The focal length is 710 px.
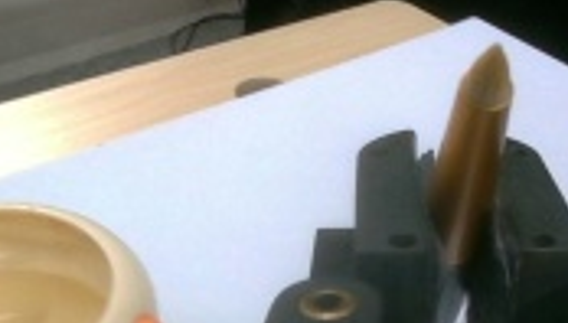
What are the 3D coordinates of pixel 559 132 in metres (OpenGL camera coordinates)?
(0.215, 0.023, -0.526)

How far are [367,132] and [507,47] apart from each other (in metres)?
0.221

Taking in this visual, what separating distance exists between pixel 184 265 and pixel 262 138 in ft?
0.419

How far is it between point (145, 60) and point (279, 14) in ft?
1.593

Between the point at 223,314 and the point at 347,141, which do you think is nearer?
the point at 223,314

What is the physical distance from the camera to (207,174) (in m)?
0.442

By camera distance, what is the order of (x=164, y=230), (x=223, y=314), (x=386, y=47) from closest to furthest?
(x=223, y=314) → (x=164, y=230) → (x=386, y=47)

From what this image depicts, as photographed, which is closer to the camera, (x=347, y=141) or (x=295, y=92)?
(x=347, y=141)

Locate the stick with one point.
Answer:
(471, 158)

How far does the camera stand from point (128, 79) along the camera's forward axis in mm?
559

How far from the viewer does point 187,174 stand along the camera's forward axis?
44.0 cm

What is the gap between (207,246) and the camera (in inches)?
15.40

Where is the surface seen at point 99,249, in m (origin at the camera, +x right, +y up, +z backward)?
(-0.060, -0.029, -0.246)

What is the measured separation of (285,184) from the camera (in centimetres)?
44.2

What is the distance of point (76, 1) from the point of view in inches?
73.25

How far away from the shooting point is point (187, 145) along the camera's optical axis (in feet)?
1.525

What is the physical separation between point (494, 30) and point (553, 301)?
63.2cm

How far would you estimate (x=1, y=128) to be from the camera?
491 mm
